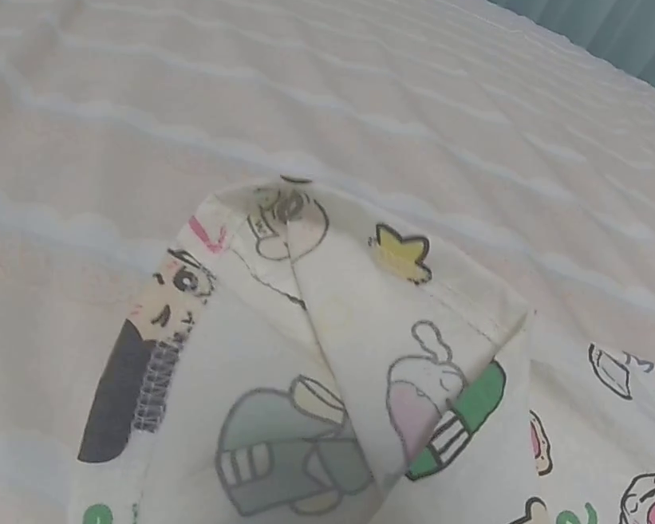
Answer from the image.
Q1. What's the z-distance of the spot at pixel [355, 340] from the camera?
A1. The camera is 12.3 cm from the spot at pixel [355, 340].

Q2. Order the spot at pixel [187, 212] and the spot at pixel [589, 192] by distance to the camera: which is closest?
A2. Closer: the spot at pixel [187, 212]

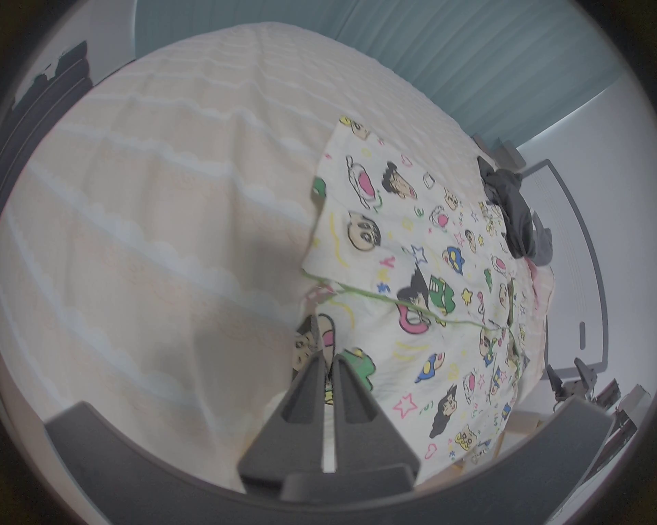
Q3. What's the z-distance of the spot at pixel [399, 319] from the camera?
A3. The camera is 13.8 cm from the spot at pixel [399, 319].

Q4. Order the spot at pixel [236, 346] and the spot at pixel [365, 306] by distance to the camera: which is closest?
A4. Closer: the spot at pixel [236, 346]

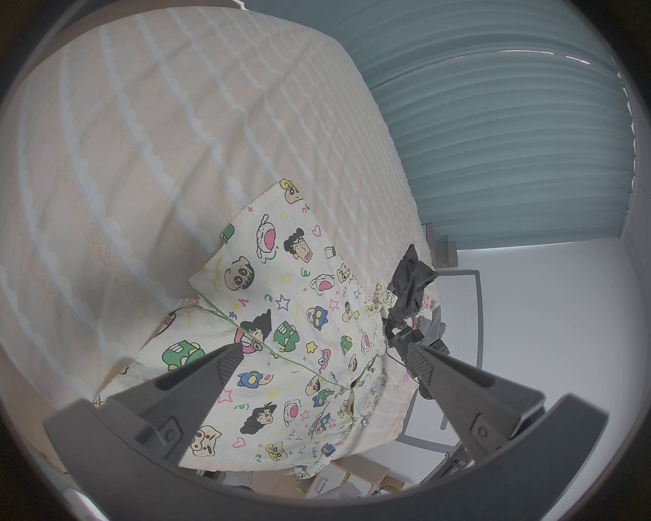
Q5. What's the z-distance of the spot at pixel [326, 130] from the camera?
A5. The camera is 38.4 cm from the spot at pixel [326, 130].

Q6. Order the spot at pixel [375, 180] and the spot at pixel [201, 234] by distance to the camera: which is closest?
A6. Closer: the spot at pixel [201, 234]

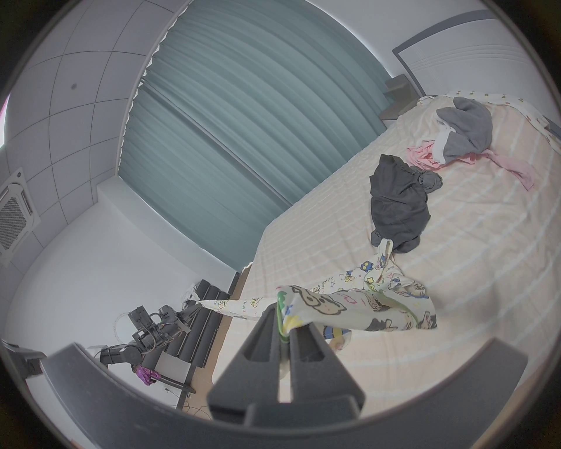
Q7. What's the z-distance of the spot at pixel [346, 231] from the camera?
A7. The camera is 65.0 cm from the spot at pixel [346, 231].

Q8. Order the spot at pixel [287, 231] and the spot at pixel [367, 228] by distance to the camera: which is closest?
A8. Closer: the spot at pixel [367, 228]

